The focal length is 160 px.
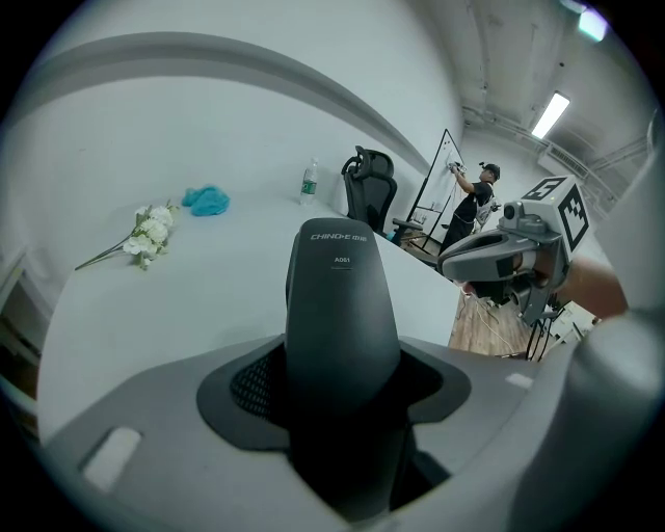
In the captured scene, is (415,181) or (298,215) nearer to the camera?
(298,215)

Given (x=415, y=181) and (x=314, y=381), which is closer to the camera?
(x=314, y=381)

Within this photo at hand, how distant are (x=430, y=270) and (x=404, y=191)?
213.0cm

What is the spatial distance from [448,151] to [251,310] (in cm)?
217.6

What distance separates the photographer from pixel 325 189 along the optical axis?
118.7cm

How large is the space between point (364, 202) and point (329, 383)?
110.9 centimetres

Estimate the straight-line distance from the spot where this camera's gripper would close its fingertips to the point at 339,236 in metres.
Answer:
0.073

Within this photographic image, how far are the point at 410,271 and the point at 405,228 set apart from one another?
0.781 m

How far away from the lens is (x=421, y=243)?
272.8 centimetres

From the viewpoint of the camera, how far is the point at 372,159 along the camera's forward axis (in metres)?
0.955

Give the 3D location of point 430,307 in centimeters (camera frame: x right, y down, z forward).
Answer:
(23.6, 10.7, 34.4)

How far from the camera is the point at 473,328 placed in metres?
1.353

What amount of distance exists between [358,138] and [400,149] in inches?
30.27

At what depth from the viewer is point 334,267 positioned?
0.329 feet

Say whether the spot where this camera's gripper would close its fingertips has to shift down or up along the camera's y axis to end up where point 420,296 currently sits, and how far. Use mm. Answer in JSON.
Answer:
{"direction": "down", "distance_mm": 31}

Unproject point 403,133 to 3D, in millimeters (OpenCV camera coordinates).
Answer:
(681, -1286, 1208)

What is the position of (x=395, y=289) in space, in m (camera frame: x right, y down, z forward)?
(0.149, 0.063, 0.367)

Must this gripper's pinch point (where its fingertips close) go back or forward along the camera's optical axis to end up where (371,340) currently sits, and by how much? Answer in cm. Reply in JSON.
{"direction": "back", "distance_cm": 2.8}

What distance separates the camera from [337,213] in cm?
74.3

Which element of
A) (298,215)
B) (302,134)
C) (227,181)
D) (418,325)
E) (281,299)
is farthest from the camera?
(302,134)

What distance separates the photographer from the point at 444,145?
1172 mm

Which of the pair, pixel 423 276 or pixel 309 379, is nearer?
pixel 309 379

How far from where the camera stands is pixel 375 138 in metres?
1.211

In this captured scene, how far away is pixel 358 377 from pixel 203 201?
65.3 cm

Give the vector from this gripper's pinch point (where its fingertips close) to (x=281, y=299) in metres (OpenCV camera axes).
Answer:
(-0.100, 0.009, 0.150)

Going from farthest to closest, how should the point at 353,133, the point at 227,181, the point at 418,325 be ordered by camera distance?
the point at 353,133, the point at 227,181, the point at 418,325

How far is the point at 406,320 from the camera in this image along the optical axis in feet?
0.959
